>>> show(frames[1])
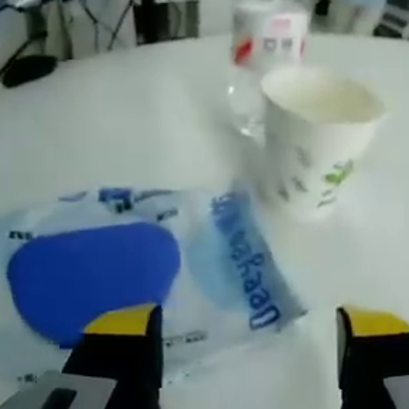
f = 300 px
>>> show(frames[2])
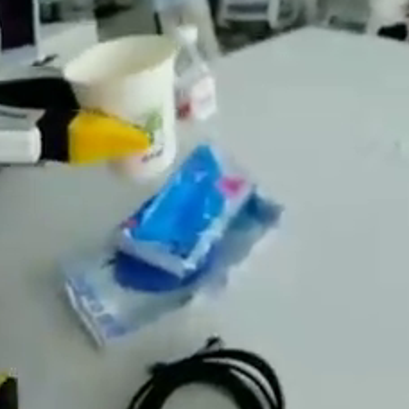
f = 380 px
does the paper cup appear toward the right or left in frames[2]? Left.
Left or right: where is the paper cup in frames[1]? Right.
